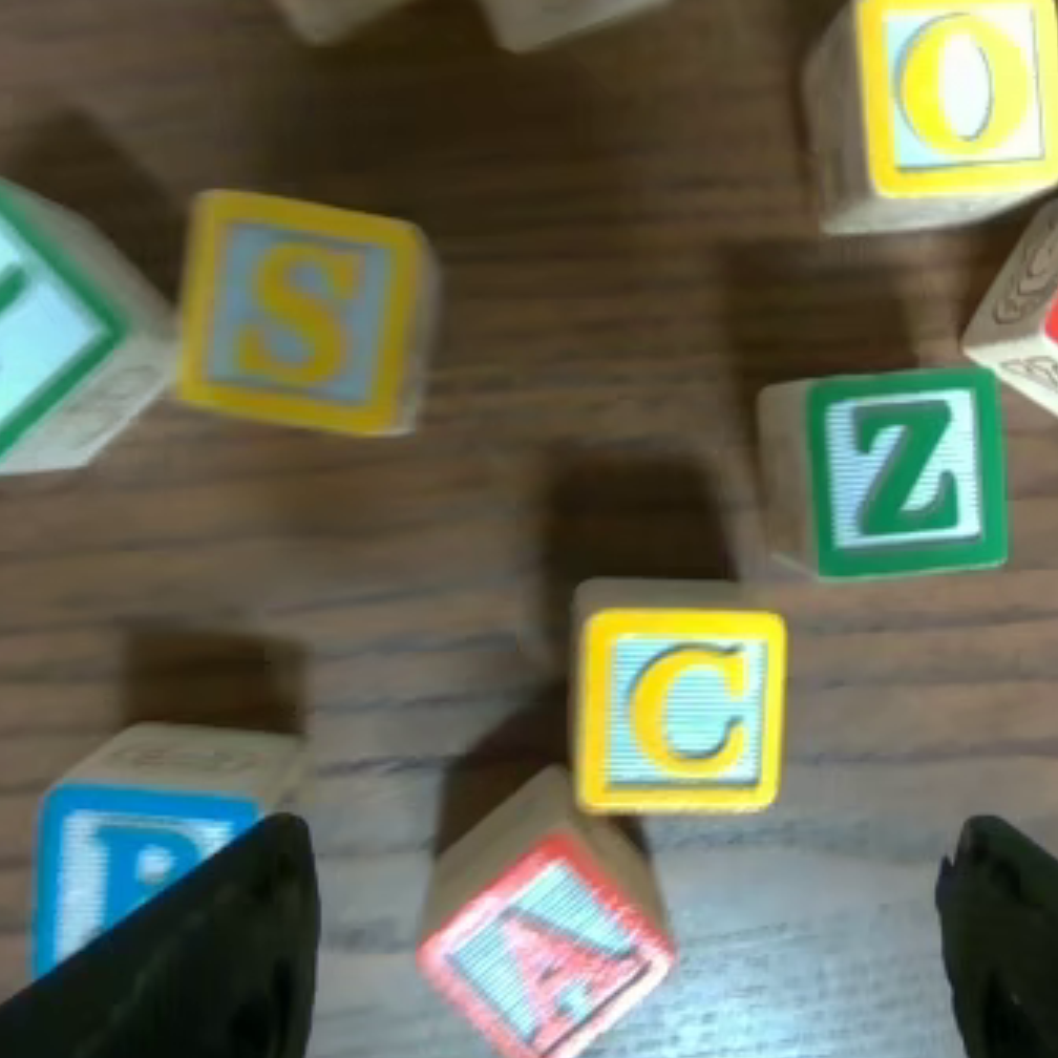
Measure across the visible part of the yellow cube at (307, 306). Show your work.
Real span ≈ 3.0 cm
Edge pixels: (290, 422), (323, 207)
Apparent span = √((323 - 290)² + (422 - 207)²) = 218 px
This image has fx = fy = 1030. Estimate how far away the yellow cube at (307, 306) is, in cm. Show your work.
Distance = focal length · real span / apparent span = 1030 · 3.0 / 218 = 14.2 cm
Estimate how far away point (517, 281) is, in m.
0.172
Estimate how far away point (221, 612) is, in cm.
17.2
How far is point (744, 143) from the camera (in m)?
0.174
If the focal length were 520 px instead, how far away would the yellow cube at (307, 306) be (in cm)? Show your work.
Distance = focal length · real span / apparent span = 520 · 3.0 / 218 = 7.2 cm
